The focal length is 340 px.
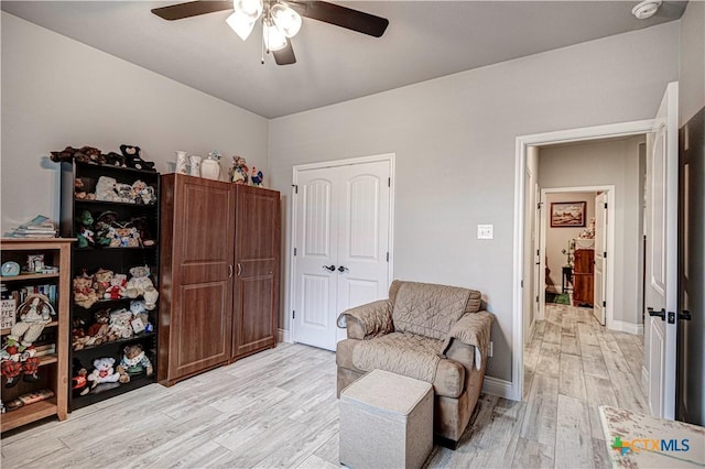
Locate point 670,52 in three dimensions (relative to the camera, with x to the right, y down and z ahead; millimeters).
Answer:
(2116, -1214, 2240)

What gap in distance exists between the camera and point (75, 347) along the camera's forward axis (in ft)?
7.92

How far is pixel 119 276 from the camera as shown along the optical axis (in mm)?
2736

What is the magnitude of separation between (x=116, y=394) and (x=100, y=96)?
241 centimetres

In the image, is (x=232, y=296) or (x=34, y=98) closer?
(x=34, y=98)

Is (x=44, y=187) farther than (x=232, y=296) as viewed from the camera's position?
No

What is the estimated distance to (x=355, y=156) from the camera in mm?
3611

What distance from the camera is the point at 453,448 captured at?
204 centimetres

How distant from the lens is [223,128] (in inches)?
148

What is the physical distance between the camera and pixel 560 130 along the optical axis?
8.48 ft

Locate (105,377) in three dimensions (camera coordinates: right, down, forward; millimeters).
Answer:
(-1924, 1110, 2617)

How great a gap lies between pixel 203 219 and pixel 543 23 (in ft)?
9.95

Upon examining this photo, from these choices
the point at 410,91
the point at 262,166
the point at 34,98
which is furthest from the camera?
the point at 262,166

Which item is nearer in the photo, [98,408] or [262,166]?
[98,408]

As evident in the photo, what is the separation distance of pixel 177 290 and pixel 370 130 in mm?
2380

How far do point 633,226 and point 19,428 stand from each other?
680cm

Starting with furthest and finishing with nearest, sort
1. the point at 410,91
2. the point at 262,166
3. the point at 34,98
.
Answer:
1. the point at 262,166
2. the point at 410,91
3. the point at 34,98

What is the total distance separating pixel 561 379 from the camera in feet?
10.1

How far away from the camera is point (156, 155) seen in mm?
3150

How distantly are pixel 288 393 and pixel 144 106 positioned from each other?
2834 millimetres

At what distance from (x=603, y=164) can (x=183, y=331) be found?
5.92m

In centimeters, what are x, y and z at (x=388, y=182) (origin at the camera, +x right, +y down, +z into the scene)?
(36, -53, 339)

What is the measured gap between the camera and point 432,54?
8.84ft
